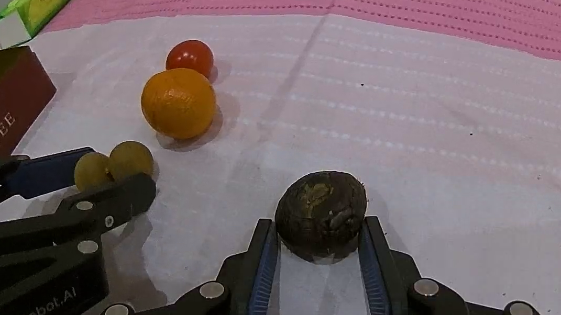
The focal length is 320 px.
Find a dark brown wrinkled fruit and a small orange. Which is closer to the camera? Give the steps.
Dark brown wrinkled fruit: pixel (320, 214), depth: about 11.0 cm
Small orange: pixel (177, 99), depth: about 14.8 cm
Comparison: 11.0 < 14.8
Closer: dark brown wrinkled fruit
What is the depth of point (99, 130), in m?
0.179
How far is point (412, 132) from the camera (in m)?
0.161
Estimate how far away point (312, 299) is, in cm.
11.2
